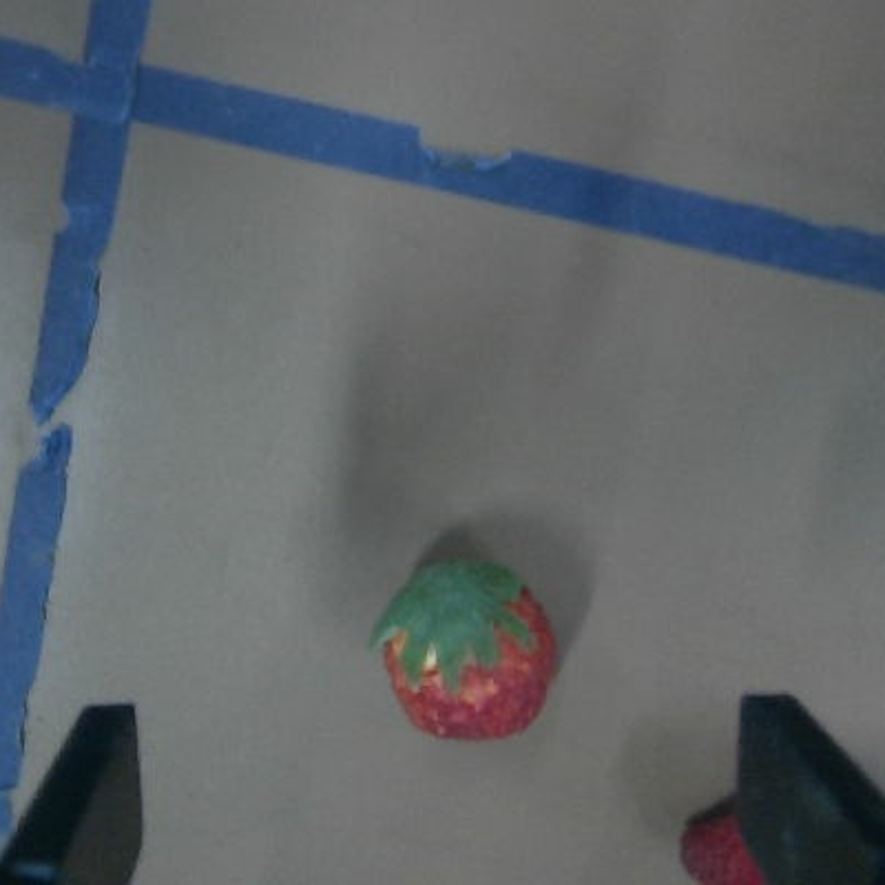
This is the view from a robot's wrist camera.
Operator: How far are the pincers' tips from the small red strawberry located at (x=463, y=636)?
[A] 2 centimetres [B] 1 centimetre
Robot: [A] 2 centimetres
